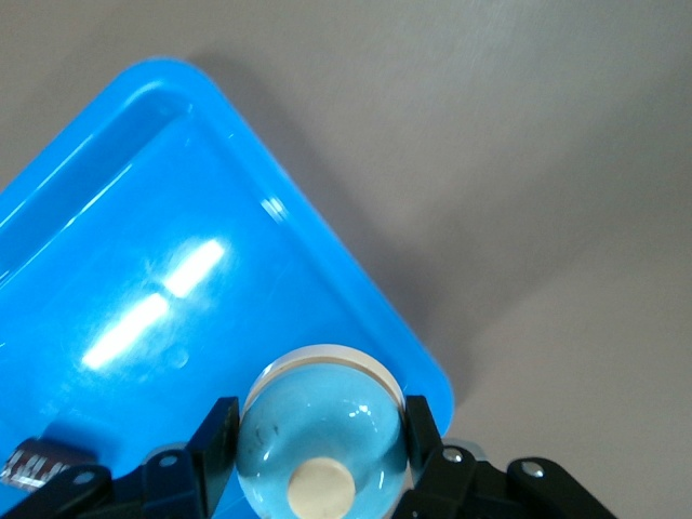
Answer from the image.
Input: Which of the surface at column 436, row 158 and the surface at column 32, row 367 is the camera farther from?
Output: the surface at column 32, row 367
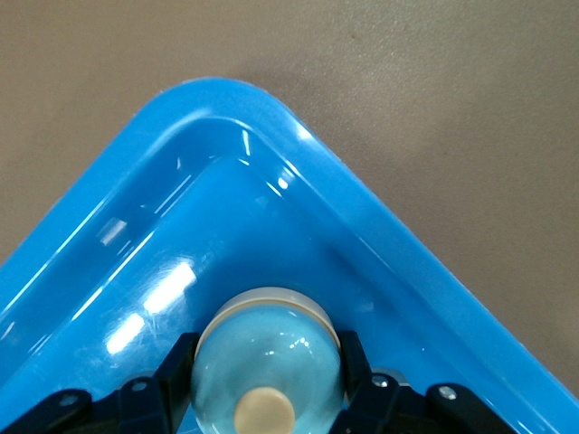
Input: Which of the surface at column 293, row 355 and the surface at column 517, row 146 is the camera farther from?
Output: the surface at column 517, row 146
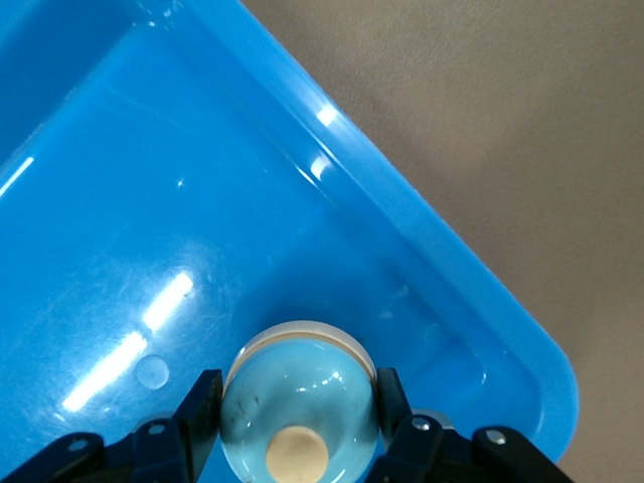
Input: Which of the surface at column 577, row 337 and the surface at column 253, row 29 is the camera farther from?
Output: the surface at column 577, row 337
